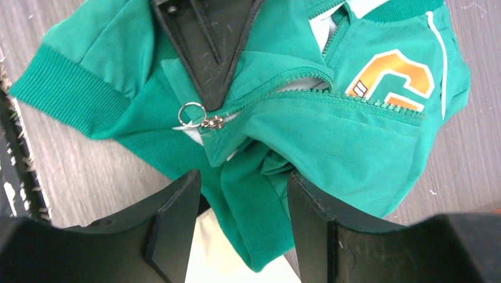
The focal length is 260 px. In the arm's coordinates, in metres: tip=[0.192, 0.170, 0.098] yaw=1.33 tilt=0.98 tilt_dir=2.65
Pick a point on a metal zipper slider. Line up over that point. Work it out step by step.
Metal zipper slider: pixel (212, 123)
Going straight down, the gripper lands at: (213, 170)
Gap right in the picture ~ -0.006 m
Gap up in the picture ~ 0.038 m
Picture right, in the arm's axes = (cos(yaw), sin(yaw)) = (cos(1.33), sin(1.33)) = (0.238, 0.971)
Picture up, in the arm's axes = (-sin(yaw), cos(yaw)) = (-0.971, 0.238)
Move = gap right * picture right + gap up * picture up = -0.006 * (0.238, 0.971) + 0.038 * (-0.971, 0.238) = (-0.038, 0.003) m
Target = tip + move = (0.192, 0.170) + (-0.038, 0.003) = (0.154, 0.173) m
Distance to move = sqrt((-0.038)**2 + 0.003**2) = 0.038 m
Already lined up (within 0.02 m)? 0.038 >= 0.02, so no
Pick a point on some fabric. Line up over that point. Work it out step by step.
Fabric: pixel (350, 132)
Going straight down, the gripper lands at: (213, 170)
Gap right in the picture ~ 0.072 m
Gap up in the picture ~ 0.027 m
Picture right, in the arm's axes = (cos(yaw), sin(yaw)) = (cos(1.33), sin(1.33)) = (0.238, 0.971)
Picture up, in the arm's axes = (-sin(yaw), cos(yaw)) = (-0.971, 0.238)
Move = gap right * picture right + gap up * picture up = 0.072 * (0.238, 0.971) + 0.027 * (-0.971, 0.238) = (-0.009, 0.076) m
Target = tip + move = (0.192, 0.170) + (-0.009, 0.076) = (0.183, 0.246) m
Distance to move = sqrt((-0.009)**2 + 0.076**2) = 0.077 m
Already lined up (within 0.02 m)? 0.077 >= 0.02, so no
